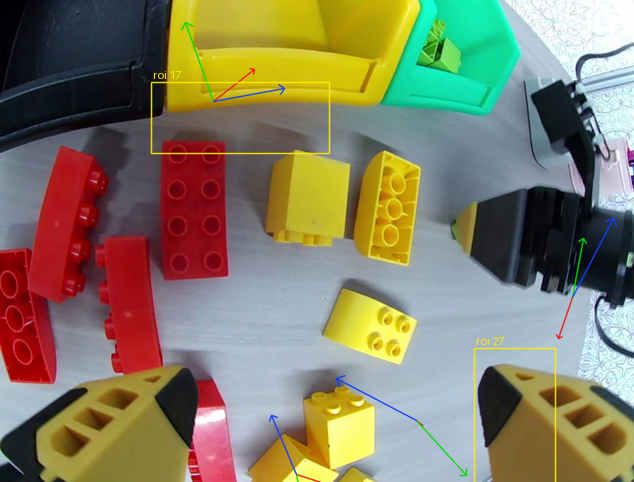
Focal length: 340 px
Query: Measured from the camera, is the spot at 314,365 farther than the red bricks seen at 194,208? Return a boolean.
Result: True
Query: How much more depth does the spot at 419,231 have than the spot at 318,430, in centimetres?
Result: 7.2 centimetres
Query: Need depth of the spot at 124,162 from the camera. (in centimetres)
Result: 14.3 centimetres
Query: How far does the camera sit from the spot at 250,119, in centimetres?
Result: 17.9 centimetres
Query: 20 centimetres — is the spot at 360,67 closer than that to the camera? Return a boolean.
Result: True
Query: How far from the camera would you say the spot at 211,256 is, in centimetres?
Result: 14.7 centimetres
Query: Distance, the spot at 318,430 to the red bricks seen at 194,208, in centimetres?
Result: 14.0 centimetres
